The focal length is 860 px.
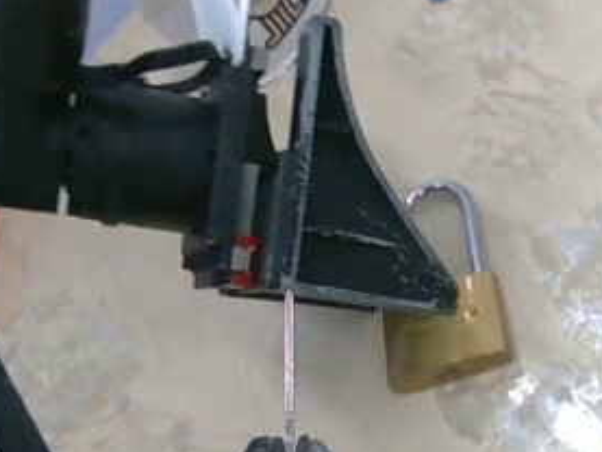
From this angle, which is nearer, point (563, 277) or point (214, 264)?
point (214, 264)

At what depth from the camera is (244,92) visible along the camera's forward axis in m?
0.339

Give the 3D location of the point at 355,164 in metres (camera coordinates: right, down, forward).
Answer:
(0.020, -0.023, 0.330)

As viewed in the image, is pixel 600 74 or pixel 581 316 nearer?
pixel 581 316

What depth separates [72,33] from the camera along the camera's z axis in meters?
0.299

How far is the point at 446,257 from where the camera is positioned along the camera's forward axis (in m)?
0.429

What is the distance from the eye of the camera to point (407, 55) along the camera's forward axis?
1.764 feet

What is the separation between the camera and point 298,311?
1.514 feet

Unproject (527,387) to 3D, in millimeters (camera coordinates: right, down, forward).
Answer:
(98, 70, 364)

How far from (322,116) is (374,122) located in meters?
0.197

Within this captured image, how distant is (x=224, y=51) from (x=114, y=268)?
262 mm

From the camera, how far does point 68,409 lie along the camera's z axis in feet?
1.693

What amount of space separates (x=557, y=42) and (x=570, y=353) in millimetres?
190

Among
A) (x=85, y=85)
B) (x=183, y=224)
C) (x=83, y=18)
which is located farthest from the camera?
(x=183, y=224)

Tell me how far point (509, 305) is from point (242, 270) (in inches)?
5.40

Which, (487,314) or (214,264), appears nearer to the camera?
(214,264)

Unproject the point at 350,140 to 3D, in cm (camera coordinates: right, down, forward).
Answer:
(1.8, -3.1, 32.4)

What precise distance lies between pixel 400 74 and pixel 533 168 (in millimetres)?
126

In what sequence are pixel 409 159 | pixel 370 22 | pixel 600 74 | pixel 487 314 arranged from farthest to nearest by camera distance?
pixel 370 22
pixel 409 159
pixel 600 74
pixel 487 314

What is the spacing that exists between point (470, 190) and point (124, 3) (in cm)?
44.4

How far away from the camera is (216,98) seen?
0.350 m

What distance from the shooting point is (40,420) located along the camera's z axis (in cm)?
52.5

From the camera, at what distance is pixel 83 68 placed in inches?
12.85
